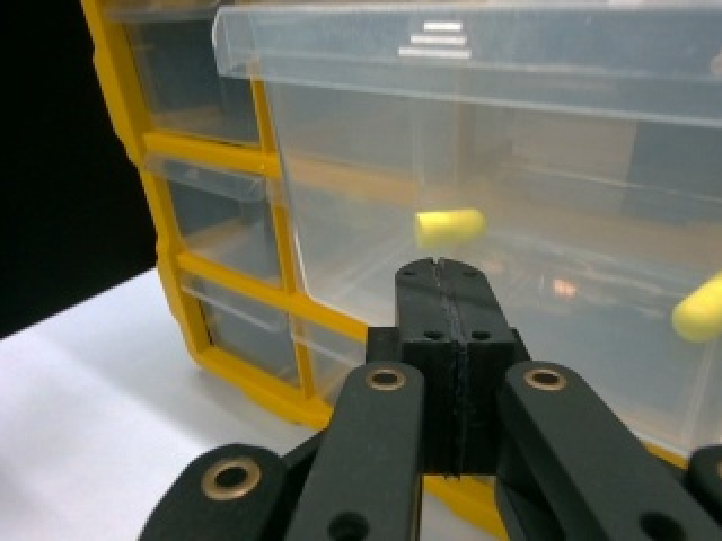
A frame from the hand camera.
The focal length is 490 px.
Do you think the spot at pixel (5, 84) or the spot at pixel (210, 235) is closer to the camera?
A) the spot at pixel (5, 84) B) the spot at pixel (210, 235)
B
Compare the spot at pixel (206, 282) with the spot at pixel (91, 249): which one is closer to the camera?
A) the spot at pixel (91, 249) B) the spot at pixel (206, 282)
B
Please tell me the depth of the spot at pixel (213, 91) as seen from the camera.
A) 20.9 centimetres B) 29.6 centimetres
B
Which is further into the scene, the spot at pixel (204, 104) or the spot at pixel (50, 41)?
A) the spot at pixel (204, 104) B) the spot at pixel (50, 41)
B
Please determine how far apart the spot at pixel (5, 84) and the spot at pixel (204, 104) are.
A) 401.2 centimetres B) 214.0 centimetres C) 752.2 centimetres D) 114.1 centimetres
D
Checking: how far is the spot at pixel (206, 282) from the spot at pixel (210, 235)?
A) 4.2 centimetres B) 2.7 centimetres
A
